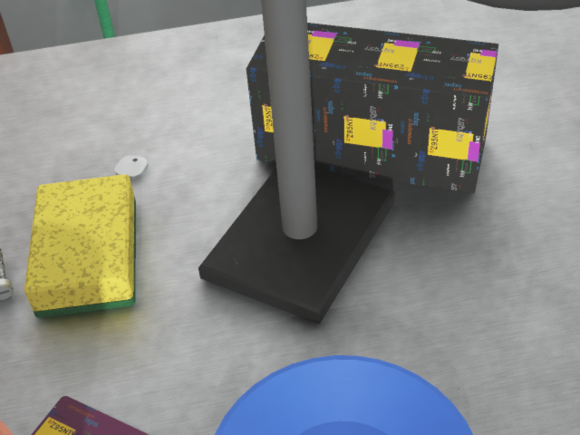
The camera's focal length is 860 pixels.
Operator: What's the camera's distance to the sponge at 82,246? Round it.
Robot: roughly 57 cm
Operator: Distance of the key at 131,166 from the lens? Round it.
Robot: roughly 66 cm
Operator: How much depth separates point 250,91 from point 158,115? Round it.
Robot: roughly 9 cm
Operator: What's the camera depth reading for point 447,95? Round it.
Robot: roughly 57 cm
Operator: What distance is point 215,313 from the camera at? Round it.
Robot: roughly 56 cm
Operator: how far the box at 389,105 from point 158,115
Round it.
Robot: roughly 21 cm
